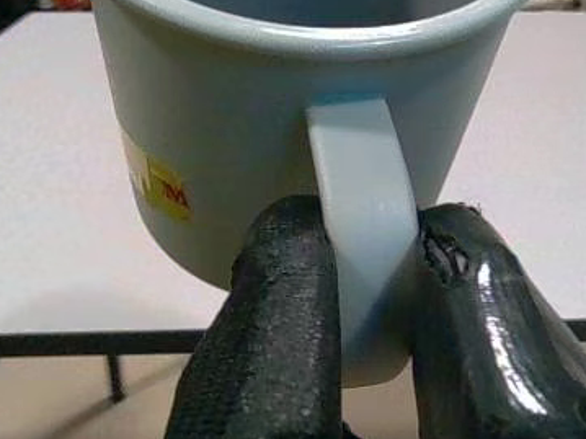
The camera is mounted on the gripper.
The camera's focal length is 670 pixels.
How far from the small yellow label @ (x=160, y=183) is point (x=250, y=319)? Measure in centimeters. It's about 6.1 cm.
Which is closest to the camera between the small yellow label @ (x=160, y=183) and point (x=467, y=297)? The closer one is point (x=467, y=297).
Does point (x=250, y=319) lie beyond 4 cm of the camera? yep
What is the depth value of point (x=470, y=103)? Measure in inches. 4.5 in, roughly.
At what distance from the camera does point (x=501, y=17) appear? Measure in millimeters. Approximately 93 mm.
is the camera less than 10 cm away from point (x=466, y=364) yep
